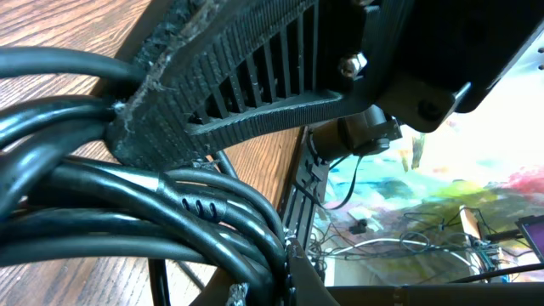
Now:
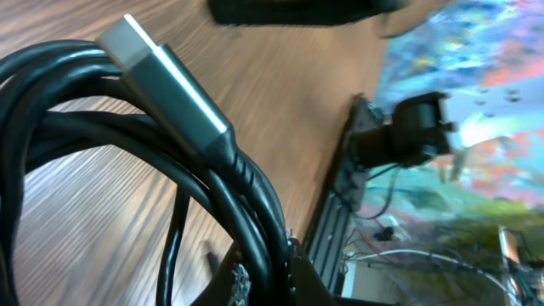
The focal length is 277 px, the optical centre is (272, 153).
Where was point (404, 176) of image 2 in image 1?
[370, 168]
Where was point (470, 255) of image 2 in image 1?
[436, 236]
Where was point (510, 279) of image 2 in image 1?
[472, 253]
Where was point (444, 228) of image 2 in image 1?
[411, 214]
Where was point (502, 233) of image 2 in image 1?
[462, 212]
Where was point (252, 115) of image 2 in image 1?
hidden
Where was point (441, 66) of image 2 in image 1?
hidden
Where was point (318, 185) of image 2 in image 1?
[280, 181]
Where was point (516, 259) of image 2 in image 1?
[476, 234]
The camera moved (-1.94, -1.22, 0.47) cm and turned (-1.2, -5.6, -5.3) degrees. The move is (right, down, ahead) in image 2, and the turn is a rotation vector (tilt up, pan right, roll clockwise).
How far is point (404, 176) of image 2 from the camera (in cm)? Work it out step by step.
Match in image 1: (370, 168)
Lens distortion: small
Without the rotation = (370, 168) rotated by (1.2, 5.6, 5.3) degrees = (400, 173)
Disparity in x = 400 - 404 = -4 px, too small to triangulate
Depth by eye ~ 125.5 cm
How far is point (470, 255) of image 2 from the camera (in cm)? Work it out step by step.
Match in image 1: (436, 236)
Lens distortion: small
Without the rotation = (436, 236) rotated by (1.2, 5.6, 5.3) degrees = (465, 252)
Disparity in x = 465 - 470 = -5 px, too small to triangulate
Depth by eye ~ 113.9 cm
